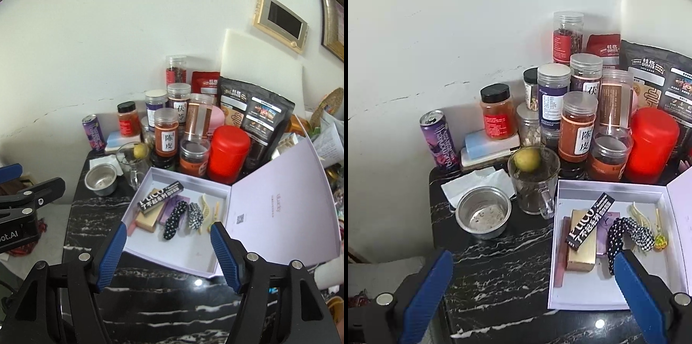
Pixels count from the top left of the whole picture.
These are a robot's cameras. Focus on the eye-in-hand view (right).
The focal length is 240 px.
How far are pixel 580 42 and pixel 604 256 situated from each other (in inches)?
15.97

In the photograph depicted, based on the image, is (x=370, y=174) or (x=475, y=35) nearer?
(x=475, y=35)

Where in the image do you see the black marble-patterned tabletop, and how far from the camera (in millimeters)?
(517,341), 293 millimeters

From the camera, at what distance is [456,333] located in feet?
1.000

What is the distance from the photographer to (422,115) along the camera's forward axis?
0.472m

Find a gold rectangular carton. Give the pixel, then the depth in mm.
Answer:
(583, 245), 356 mm

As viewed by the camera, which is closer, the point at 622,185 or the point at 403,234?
the point at 622,185

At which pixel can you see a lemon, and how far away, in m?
[527,160], 0.481 m

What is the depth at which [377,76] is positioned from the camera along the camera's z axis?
0.378 m

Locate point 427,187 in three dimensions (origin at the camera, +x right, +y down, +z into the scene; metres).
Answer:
(-0.255, 0.040, 0.614)

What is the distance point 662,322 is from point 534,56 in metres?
0.493

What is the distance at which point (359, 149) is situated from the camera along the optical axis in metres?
0.468

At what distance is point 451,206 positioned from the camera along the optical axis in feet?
1.545

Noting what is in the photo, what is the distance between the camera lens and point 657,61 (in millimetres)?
396

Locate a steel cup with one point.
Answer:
(484, 211)

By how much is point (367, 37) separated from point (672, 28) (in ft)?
2.237

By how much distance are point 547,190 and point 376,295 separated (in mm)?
672

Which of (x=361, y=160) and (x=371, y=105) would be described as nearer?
(x=371, y=105)

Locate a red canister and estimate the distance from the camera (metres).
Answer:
(653, 145), 0.391 metres

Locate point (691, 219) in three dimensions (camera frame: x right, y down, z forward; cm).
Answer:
(28.7, 7.6, 31.4)

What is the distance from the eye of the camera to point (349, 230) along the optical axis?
630mm

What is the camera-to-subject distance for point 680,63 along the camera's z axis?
14.26 inches
